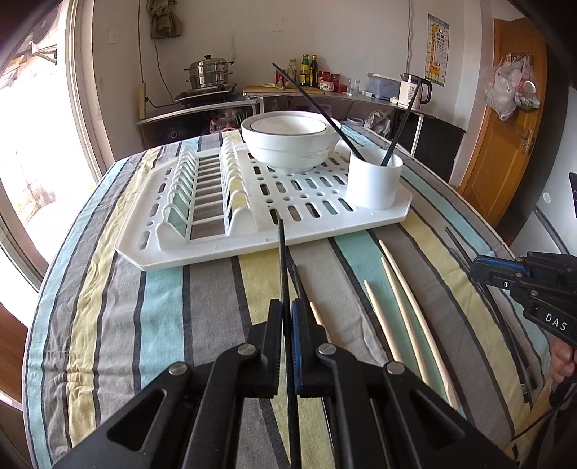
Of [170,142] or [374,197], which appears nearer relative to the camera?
[374,197]

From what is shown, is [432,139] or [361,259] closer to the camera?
[361,259]

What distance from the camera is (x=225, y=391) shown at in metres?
0.054

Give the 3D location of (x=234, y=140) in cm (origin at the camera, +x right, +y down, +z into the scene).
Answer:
(-10.8, -22.8, 42.2)

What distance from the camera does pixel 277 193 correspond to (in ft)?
0.888

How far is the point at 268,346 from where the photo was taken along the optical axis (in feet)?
0.263

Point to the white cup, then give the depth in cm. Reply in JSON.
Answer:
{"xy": [373, 180], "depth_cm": 22.0}

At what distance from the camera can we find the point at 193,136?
1094mm

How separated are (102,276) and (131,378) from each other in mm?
127

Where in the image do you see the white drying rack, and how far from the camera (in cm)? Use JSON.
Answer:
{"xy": [202, 249], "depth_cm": 19.8}

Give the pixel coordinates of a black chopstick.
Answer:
[282, 260]

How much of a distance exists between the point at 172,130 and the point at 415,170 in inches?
49.31

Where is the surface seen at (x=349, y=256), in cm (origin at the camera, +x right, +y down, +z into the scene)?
(6.2, 0.8, 20.9)

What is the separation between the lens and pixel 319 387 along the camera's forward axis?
63mm

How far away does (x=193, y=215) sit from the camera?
241 mm

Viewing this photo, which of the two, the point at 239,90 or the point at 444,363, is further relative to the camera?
the point at 239,90

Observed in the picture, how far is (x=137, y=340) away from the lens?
0.466ft

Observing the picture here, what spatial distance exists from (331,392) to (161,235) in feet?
0.630

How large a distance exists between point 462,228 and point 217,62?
1.273 m

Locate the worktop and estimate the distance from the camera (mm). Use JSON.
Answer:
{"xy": [202, 289], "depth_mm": 181}

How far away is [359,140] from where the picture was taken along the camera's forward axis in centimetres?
45.9
